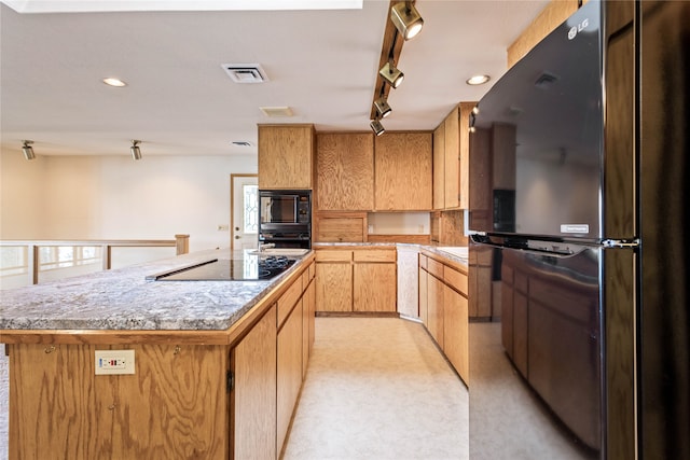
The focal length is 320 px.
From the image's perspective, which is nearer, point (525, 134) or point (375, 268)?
point (525, 134)

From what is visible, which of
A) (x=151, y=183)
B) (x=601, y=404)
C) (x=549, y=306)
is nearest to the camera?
(x=601, y=404)

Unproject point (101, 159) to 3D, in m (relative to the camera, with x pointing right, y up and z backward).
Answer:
(-4.31, 1.24, -5.66)

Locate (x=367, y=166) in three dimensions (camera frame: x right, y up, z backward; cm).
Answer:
(28, 79, -398)

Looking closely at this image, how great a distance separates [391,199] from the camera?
3980 millimetres

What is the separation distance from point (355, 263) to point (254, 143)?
2.46m

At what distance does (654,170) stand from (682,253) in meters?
0.17

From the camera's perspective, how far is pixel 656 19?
0.59m

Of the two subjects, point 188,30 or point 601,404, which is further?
point 188,30

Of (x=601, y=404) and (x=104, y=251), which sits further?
(x=104, y=251)

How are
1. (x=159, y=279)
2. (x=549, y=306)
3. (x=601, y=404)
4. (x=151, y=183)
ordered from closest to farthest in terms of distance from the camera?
(x=601, y=404) < (x=549, y=306) < (x=159, y=279) < (x=151, y=183)

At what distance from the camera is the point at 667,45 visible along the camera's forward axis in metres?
0.60

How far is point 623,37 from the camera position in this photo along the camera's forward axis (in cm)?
60

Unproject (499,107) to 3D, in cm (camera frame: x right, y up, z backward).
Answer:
(47, 37, -96)

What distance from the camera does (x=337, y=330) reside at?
333 cm

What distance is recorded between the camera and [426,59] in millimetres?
2168

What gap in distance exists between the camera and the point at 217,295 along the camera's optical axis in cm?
103

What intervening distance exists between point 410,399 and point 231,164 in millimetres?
4934

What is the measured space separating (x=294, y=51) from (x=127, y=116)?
2465 mm

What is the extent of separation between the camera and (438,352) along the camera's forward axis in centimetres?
274

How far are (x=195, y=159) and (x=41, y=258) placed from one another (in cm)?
257

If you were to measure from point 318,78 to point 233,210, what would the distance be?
12.4ft

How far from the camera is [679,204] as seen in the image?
0.60 metres
